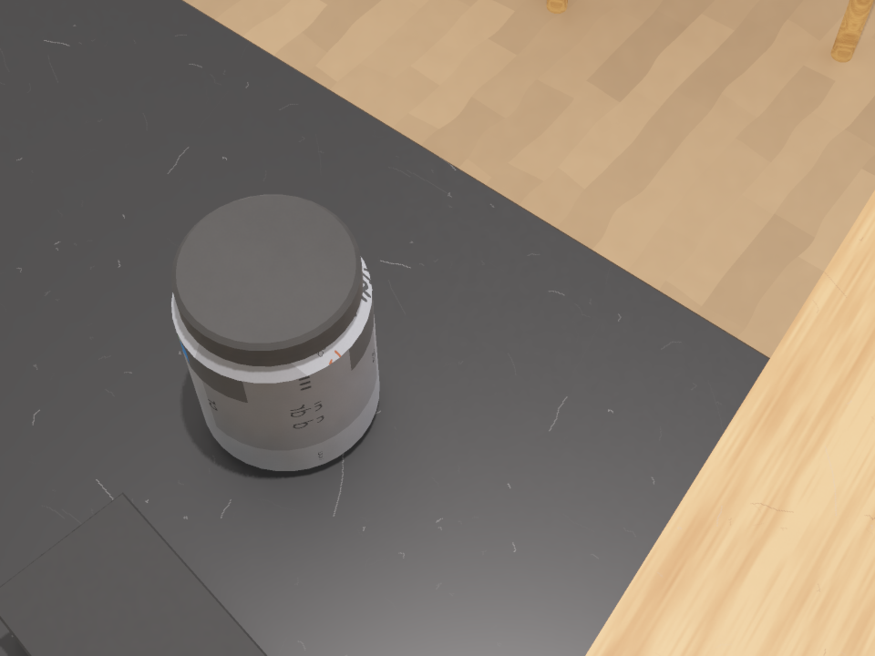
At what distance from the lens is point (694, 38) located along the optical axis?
1.719 meters

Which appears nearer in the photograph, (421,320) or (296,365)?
(296,365)

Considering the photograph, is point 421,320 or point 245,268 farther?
point 421,320

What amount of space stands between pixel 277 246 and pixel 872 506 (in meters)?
0.266

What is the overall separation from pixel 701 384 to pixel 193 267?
0.229 meters

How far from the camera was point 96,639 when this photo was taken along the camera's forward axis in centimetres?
46.4

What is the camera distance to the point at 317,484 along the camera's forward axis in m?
0.542

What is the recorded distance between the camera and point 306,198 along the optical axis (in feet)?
2.040

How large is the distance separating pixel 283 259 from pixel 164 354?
120 mm

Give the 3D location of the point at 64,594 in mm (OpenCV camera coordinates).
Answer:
(-136, 97, 473)

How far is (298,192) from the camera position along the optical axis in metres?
0.624

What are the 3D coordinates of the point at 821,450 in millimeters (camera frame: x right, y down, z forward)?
(163, 52, 550)

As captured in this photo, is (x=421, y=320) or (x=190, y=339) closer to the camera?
(x=190, y=339)

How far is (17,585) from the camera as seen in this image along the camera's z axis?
475mm

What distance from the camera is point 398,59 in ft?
5.575

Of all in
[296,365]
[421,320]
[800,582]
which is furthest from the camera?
[421,320]

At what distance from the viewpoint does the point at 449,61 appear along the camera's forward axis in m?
1.697

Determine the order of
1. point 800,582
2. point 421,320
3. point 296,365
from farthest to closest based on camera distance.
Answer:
1. point 421,320
2. point 800,582
3. point 296,365

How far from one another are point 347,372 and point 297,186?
0.159m

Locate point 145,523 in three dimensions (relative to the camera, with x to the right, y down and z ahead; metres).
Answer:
(-0.110, 0.074, 0.488)

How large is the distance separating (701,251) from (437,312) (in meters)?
1.002

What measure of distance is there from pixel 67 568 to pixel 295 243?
0.146 meters

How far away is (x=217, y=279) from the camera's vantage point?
476 mm
